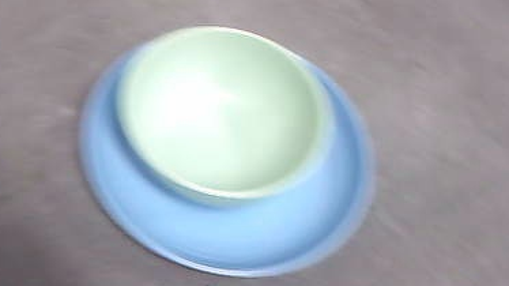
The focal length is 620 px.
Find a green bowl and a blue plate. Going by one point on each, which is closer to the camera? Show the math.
Green bowl: at (225, 112), depth ≈ 46.1 cm
Blue plate: at (282, 233), depth ≈ 41.5 cm
Depths: 41.5 < 46.1
Answer: blue plate
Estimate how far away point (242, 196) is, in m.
0.395
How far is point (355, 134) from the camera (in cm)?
45.2
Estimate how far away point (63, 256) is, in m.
0.401
